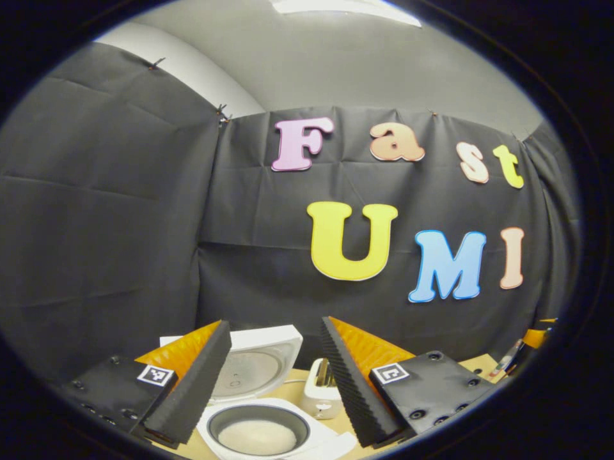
Determine whether the spot at pixel <254, 163> is positioned at a distance of less than 55 cm from the camera.

No.

distance from camera to the spot at pixel <211, 94>, in centimeters?

Approx. 154.9 cm.

How far away from the viewer does the spot at pixel <306, 280> sit, in centimeters?

Approx. 82.4 cm.

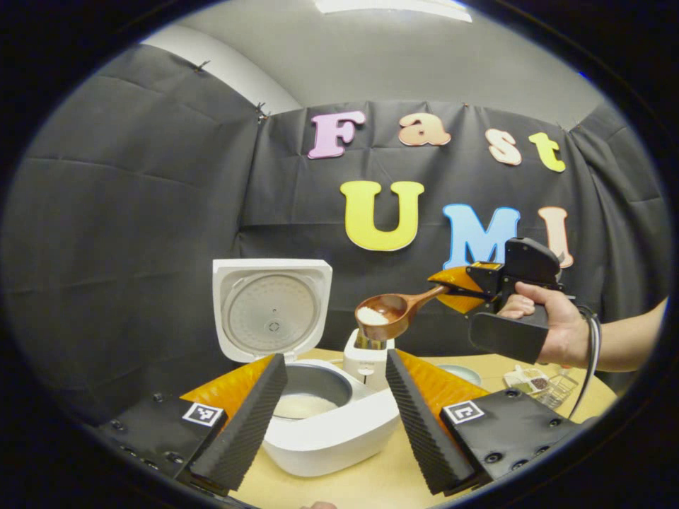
Determine whether the spot at pixel <431, 362> is positioned at a distance of less than 40 cm from the camera.

No.

distance from camera to the spot at pixel <408, 261>, in centimeters?

Approx. 93.9 cm.

How far away from the viewer does the spot at pixel <462, 111> sit, in centimeters?

Approx. 87.8 cm.

